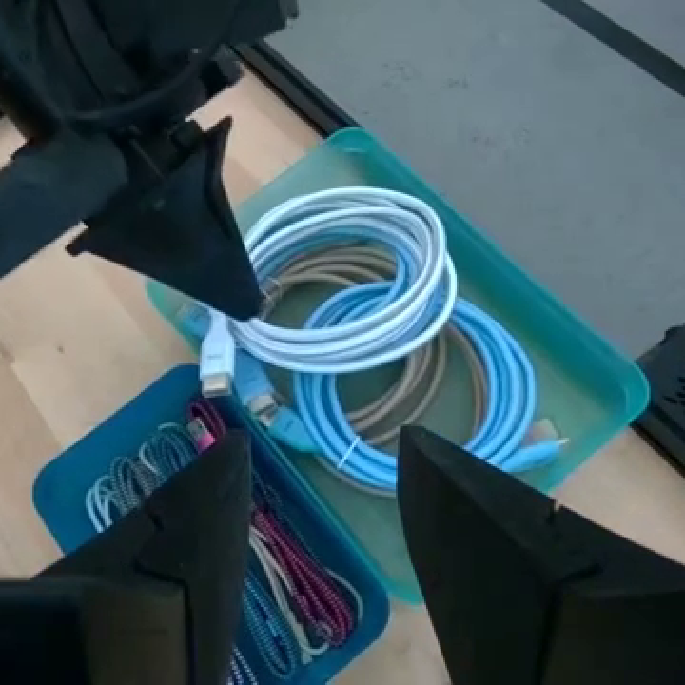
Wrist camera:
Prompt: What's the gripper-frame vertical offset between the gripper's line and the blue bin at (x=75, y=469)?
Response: 15cm down

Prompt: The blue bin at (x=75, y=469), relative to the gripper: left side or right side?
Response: left

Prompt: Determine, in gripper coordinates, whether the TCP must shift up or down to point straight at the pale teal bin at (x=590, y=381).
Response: down

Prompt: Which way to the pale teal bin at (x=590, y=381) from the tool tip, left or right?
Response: right

